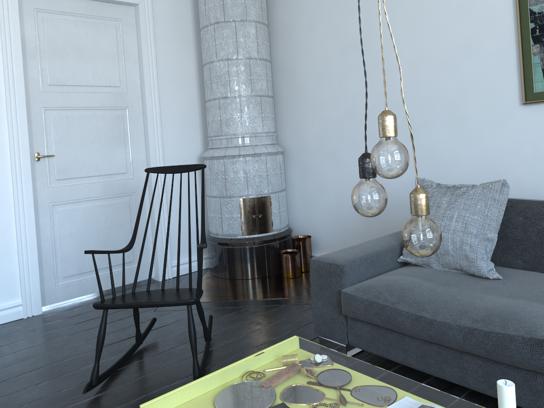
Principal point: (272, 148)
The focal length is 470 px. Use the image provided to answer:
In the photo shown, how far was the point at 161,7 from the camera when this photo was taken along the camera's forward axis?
4.10 metres

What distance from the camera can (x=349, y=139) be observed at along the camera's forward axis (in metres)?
3.69

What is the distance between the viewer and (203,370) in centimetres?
228

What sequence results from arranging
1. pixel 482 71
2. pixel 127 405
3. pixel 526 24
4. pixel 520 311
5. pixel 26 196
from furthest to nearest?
pixel 26 196
pixel 482 71
pixel 526 24
pixel 127 405
pixel 520 311

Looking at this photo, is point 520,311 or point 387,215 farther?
point 387,215

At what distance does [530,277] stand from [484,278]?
199mm

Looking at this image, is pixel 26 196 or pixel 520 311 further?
pixel 26 196

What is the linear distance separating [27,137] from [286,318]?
7.20ft

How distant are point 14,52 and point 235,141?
1.74 metres

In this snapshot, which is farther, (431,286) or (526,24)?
(526,24)

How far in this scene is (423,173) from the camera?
10.6 feet

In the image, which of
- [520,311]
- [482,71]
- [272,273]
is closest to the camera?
[520,311]

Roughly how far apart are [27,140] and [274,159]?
1882 millimetres

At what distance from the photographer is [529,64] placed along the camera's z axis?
8.71 feet

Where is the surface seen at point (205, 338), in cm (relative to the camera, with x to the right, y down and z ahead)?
(-37, 105, 259)

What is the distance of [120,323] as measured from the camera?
305cm

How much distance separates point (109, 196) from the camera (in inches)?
149

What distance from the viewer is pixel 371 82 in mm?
3500

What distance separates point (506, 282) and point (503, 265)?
0.96 ft

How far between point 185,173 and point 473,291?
273 cm

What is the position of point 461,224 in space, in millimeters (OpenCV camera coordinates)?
(945, 379, 2328)

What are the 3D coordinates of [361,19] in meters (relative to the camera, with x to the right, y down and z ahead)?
(0.68, -0.97, 3.53)

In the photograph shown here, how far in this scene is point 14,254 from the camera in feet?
10.8
